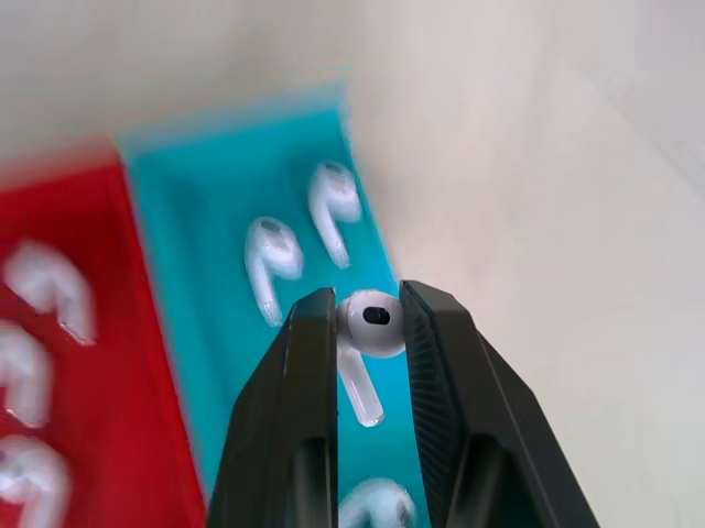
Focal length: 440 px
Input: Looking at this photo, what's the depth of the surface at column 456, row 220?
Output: It's about 20.1 cm away.
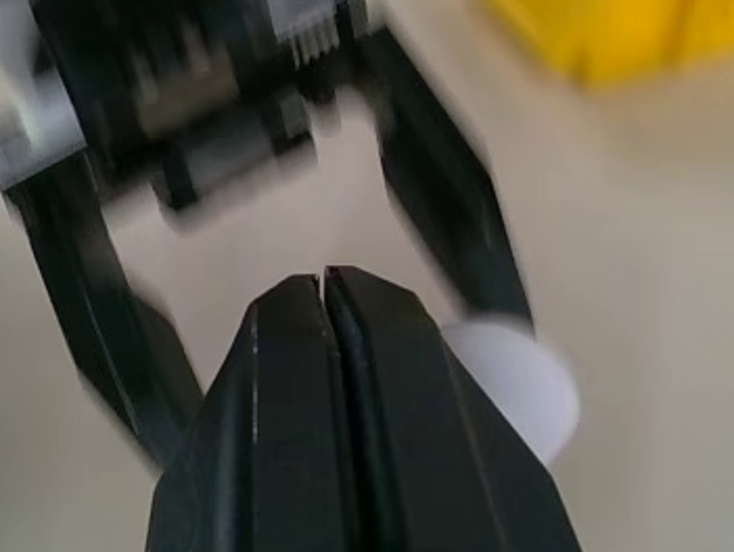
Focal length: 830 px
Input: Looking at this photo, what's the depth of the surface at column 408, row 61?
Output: It's about 15.4 cm away.
